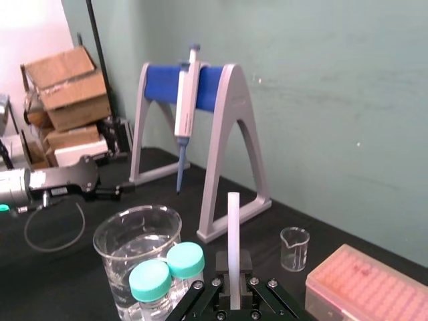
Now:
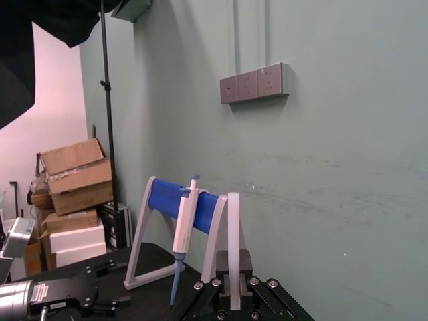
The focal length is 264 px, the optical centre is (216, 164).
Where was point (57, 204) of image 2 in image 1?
[54, 121]
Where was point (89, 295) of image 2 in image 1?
[90, 181]
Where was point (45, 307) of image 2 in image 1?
[45, 192]
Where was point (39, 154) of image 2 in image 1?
[23, 66]
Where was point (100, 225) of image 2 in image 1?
[102, 140]
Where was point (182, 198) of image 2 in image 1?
[181, 73]
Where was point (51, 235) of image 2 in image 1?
[56, 152]
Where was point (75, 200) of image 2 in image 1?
[72, 116]
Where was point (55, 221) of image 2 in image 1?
[56, 137]
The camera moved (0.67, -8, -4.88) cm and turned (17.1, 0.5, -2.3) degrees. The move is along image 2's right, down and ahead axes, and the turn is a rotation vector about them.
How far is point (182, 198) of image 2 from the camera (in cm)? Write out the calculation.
Match in image 1: (181, 73)
Lens distortion: small
With the camera's turn undone = (181, 73) rotated by (-17.1, -0.5, 2.3) degrees = (183, 154)
Disparity in y = 154 − 198 = -44 px
Pixels from centre = 154 − 164 = -10 px
Depth = (focal length × move down − pixels from centre × move ahead) ÷ disparity = (264 × (-8) − (-10) × (-4.88)) ÷ (-44) = (-2112 − 48.8) ÷ (-44) = -2160.8 ÷ (-44) = 49.1 cm
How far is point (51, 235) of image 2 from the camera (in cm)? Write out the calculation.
Match in image 1: (56, 152)
Lens distortion: small
With the camera's turn undone = (56, 152) rotated by (-17.1, -0.5, 2.3) degrees = (47, 226)
Disparity in y = 226 − 235 = -9 px, too small to triangulate
Depth by eye ≈ 159.0 cm
